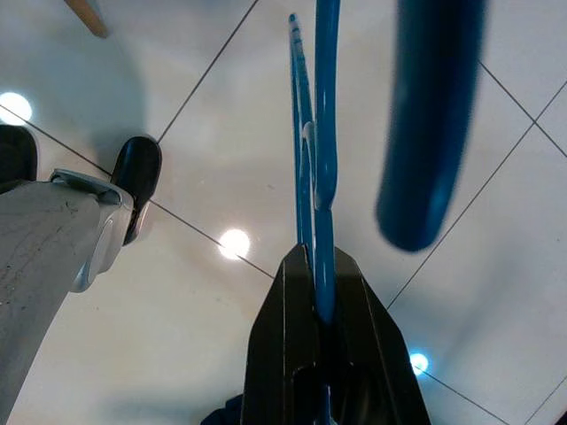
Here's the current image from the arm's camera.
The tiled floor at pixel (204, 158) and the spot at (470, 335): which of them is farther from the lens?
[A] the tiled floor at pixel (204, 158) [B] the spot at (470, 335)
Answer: B
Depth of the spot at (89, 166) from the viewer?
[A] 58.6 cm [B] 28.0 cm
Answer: A
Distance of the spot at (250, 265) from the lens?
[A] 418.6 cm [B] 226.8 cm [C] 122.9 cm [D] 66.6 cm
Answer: D
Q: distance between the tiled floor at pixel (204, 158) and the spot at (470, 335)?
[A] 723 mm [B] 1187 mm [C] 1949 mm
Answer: A
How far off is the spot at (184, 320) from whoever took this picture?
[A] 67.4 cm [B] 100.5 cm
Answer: A
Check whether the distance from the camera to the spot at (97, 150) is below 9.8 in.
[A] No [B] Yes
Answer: A
